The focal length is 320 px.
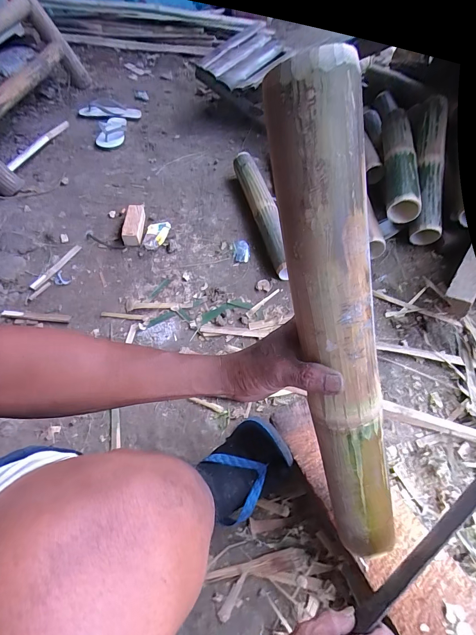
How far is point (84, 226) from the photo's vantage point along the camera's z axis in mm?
1023

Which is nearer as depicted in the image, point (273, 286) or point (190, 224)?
point (273, 286)

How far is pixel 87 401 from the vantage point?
29.8cm

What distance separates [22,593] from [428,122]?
4.363 ft

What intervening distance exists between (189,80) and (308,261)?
8.706 ft

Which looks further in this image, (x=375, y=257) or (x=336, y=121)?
(x=375, y=257)

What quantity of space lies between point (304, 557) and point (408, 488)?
204 millimetres

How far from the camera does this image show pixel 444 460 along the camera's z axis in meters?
0.55

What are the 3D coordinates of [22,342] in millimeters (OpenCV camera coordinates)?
(-189, 22, 284)

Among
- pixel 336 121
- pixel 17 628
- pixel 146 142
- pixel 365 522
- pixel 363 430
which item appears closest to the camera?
pixel 17 628

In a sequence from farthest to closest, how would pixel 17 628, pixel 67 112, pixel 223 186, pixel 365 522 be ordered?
pixel 67 112
pixel 223 186
pixel 365 522
pixel 17 628

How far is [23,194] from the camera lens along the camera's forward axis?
43.47 inches

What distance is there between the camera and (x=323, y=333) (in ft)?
0.89

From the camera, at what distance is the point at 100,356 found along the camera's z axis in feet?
0.98

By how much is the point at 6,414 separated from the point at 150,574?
0.765ft

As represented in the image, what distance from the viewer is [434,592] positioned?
1.225 ft

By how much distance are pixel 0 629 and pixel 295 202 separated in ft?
0.86

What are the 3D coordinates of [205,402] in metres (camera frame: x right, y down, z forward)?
(-0.068, 0.176, 0.665)

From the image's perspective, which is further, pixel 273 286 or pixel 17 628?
pixel 273 286

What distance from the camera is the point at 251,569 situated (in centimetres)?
47.7

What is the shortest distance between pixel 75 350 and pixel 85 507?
0.625 ft

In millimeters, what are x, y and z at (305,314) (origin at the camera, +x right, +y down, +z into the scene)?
(57, -2, 275)

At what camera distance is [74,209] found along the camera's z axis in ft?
3.46
